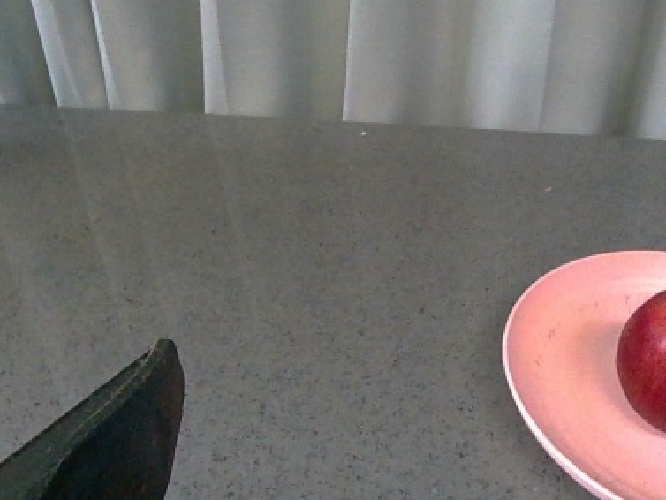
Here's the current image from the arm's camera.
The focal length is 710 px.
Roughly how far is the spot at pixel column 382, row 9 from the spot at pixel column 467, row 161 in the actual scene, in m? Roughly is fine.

About 0.17 m

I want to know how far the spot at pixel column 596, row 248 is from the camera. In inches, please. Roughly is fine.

About 21 in

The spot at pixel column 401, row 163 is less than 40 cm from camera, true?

No

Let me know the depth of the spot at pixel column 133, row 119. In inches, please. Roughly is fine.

About 31 in

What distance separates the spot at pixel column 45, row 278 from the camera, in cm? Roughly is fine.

About 54 cm

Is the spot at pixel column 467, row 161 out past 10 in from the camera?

Yes

